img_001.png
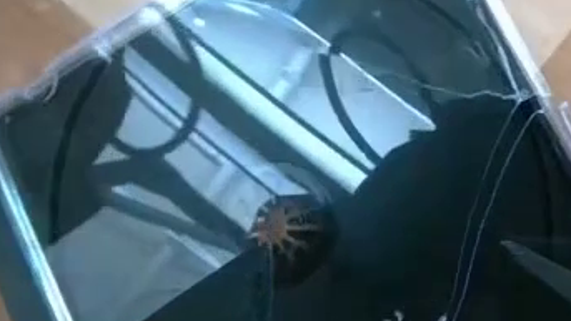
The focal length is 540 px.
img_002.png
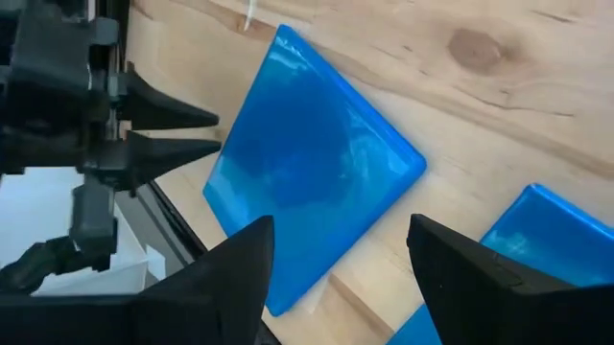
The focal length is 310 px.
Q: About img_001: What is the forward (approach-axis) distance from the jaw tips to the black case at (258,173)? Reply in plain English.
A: The approach-axis offset between the TCP and the black case at (258,173) is 30 mm.
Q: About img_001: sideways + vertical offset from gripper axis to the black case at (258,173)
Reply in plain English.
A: Lining the jaws up with the black case at (258,173) requires a translation of 29 mm left and 9 mm up.
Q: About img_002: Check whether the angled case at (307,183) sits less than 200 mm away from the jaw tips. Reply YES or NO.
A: YES
